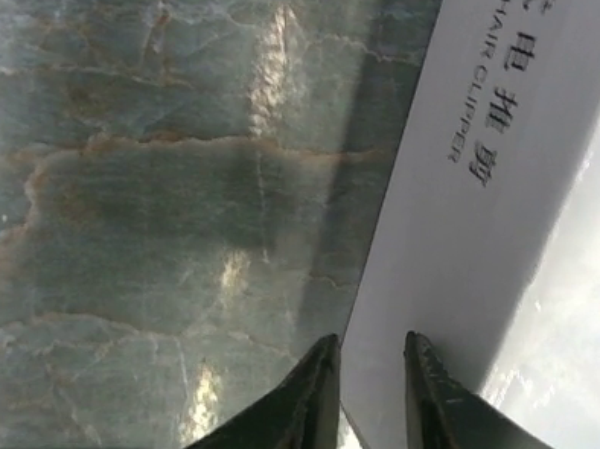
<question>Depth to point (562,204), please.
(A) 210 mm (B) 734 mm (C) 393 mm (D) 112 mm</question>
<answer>D</answer>
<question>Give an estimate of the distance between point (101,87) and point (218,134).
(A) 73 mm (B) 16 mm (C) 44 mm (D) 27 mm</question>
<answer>D</answer>
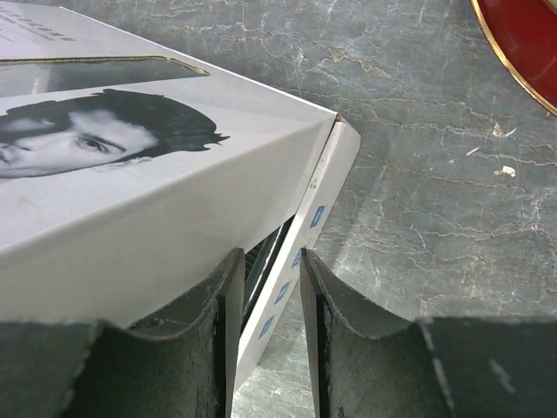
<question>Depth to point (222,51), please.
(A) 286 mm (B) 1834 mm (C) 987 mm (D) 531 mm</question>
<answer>A</answer>
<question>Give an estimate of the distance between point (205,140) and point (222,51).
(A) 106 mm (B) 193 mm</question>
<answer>B</answer>
